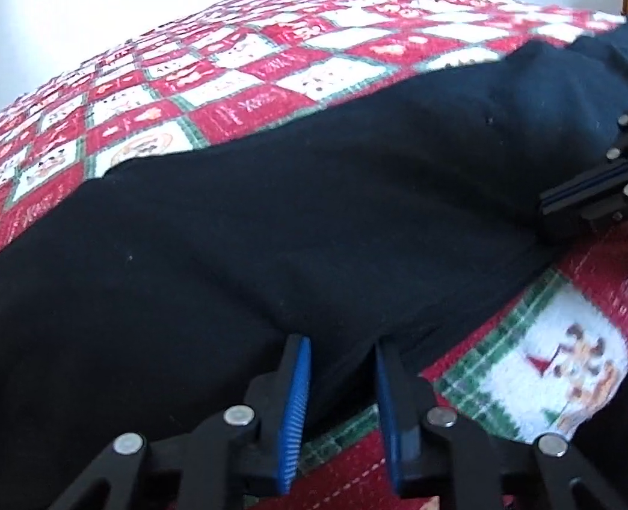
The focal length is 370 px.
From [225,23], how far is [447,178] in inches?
30.06

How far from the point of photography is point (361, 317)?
12.5 centimetres

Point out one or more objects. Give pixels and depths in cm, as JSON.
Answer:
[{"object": "pants", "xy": [230, 228], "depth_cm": 15.1}, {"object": "bed", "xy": [254, 94], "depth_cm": 30.2}]

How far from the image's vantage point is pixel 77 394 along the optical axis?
0.111 metres

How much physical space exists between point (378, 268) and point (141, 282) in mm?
95

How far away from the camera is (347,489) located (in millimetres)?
105

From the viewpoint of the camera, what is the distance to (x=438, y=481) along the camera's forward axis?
0.211 ft

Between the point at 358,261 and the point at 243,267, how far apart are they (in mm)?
44

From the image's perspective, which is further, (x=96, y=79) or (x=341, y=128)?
(x=96, y=79)

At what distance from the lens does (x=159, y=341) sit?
0.123 meters

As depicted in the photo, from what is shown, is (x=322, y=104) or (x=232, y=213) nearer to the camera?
(x=232, y=213)

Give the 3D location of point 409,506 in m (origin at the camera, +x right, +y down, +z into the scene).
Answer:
(0.031, 0.086, 0.101)

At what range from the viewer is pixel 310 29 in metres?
0.460

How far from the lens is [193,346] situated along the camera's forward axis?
0.122 m

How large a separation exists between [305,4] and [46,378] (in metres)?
0.813

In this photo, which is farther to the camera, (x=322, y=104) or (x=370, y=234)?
(x=322, y=104)

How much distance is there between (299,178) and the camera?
16.8cm

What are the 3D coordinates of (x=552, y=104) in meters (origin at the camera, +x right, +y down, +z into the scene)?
(0.156, -0.100, 0.191)
